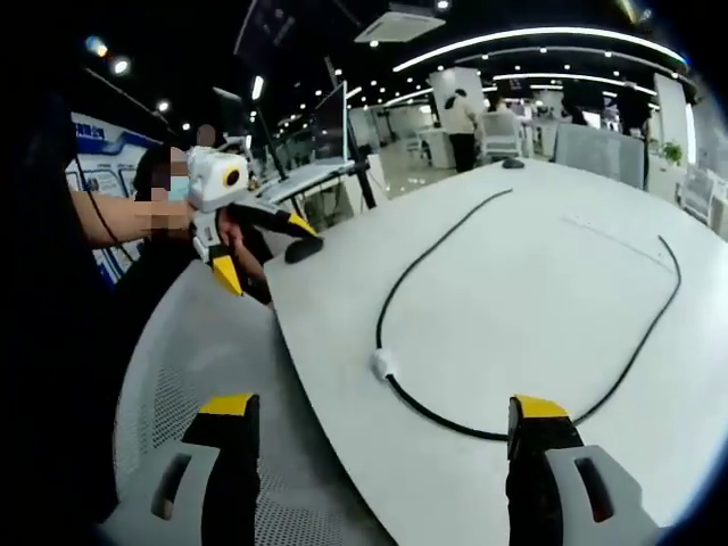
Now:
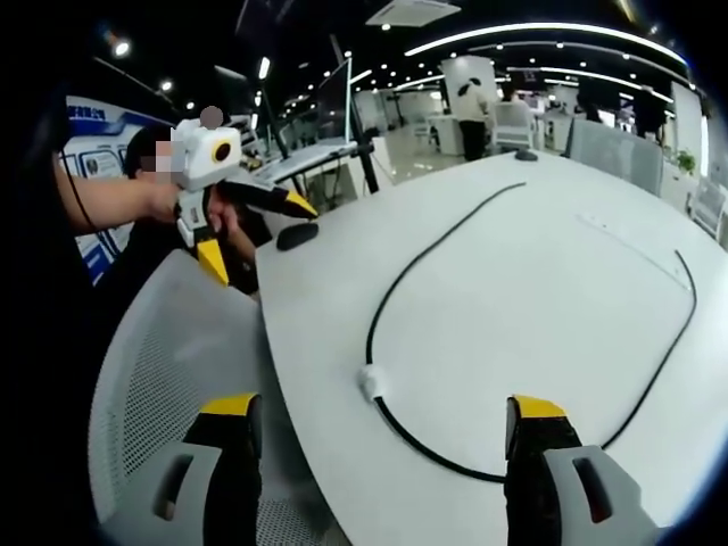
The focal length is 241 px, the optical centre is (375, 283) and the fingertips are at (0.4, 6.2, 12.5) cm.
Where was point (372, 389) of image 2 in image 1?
[384, 369]
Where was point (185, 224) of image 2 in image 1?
[201, 242]
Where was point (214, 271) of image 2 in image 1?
[228, 283]
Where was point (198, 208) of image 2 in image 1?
[211, 228]
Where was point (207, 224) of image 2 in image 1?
[220, 242]
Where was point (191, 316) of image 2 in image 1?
[210, 323]
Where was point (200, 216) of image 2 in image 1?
[214, 235]
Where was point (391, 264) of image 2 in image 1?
[391, 271]
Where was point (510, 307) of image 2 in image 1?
[501, 304]
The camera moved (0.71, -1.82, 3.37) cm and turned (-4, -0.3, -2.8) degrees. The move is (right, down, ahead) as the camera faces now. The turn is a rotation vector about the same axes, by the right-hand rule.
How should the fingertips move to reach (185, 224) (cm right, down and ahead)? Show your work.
Match in image 1: (201, 242)
Lens distortion: too large to triangulate
Depth by eye ~ 18.0 cm
Right of the camera ~ -18.9 cm
Down from the camera ~ -5.9 cm
From the fingertips = (right, down, depth) - fingertips = (-18.9, -5.9, 18.0) - (0.4, 6.2, 12.5) = (-19.3, -12.1, 5.5) cm
If I closed now, would that point be between the fingertips? no
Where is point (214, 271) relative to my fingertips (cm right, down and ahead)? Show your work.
Match in image 1: (228, 283)
Lens distortion: too large to triangulate
Depth by eye ~ 17.9 cm
Right of the camera ~ -14.2 cm
Down from the camera ~ -1.1 cm
From the fingertips = (right, down, depth) - fingertips = (-14.2, -1.1, 17.9) - (0.4, 6.2, 12.5) = (-14.6, -7.3, 5.4) cm
If I closed now, would that point be between the fingertips? no
